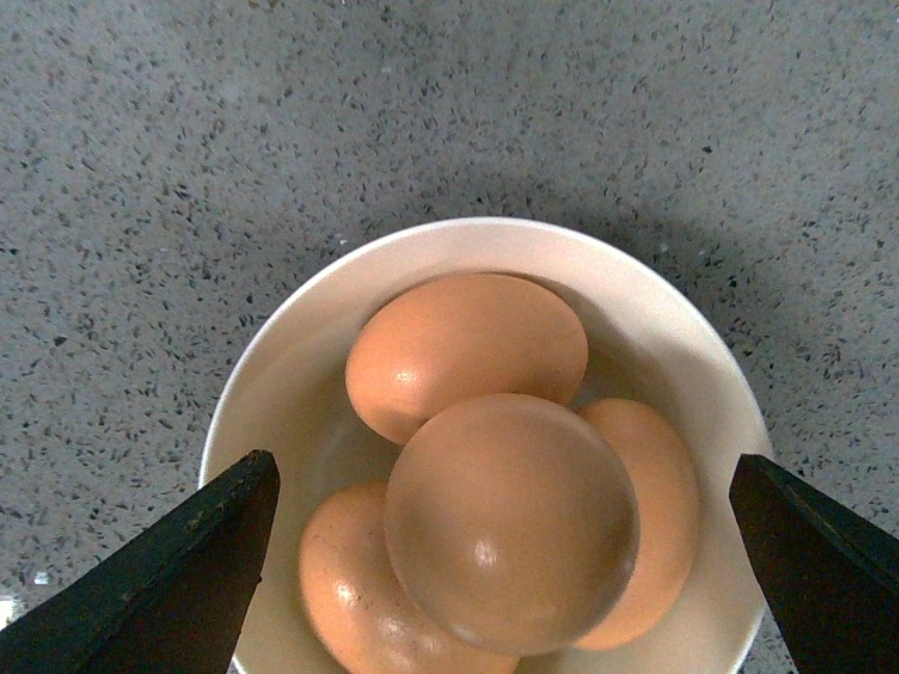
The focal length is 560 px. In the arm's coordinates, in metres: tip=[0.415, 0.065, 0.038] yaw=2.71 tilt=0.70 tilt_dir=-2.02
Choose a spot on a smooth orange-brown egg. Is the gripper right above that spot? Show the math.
Smooth orange-brown egg: pixel (644, 441)
Where the gripper would land: (494, 469)
Error right in the image ~ 0.034 m
Error up in the image ~ 0.006 m
Image right, in the arm's axes = (cos(yaw), sin(yaw)) = (cos(2.71), sin(2.71)) = (-0.908, 0.418)
Image up, in the arm's axes = (-sin(yaw), cos(yaw)) = (-0.418, -0.908)
Move = error right * image right + error up * image up = 0.034 * (-0.908, 0.418) + 0.006 * (-0.418, -0.908) = (-0.033, 0.009) m
Target = tip + move = (0.415, 0.065) + (-0.033, 0.009) = (0.382, 0.074) m
Distance to move = sqrt((-0.033)**2 + 0.009**2) = 0.034 m
Lined up (within 0.02 m)? 0.034 >= 0.02, so no
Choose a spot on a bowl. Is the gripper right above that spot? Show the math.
Bowl: pixel (656, 354)
Where the gripper would land: (494, 469)
Error right in the image ~ 0.039 m
Error up in the image ~ 0.026 m
Image right, in the arm's axes = (cos(yaw), sin(yaw)) = (cos(2.71), sin(2.71)) = (-0.908, 0.418)
Image up, in the arm's axes = (-sin(yaw), cos(yaw)) = (-0.418, -0.908)
Move = error right * image right + error up * image up = 0.039 * (-0.908, 0.418) + 0.026 * (-0.418, -0.908) = (-0.046, -0.007) m
Target = tip + move = (0.415, 0.065) + (-0.046, -0.007) = (0.369, 0.058) m
Distance to move = sqrt((-0.046)**2 + (-0.007)**2) = 0.047 m
Lined up (within 0.02 m)? 0.047 >= 0.02, so no
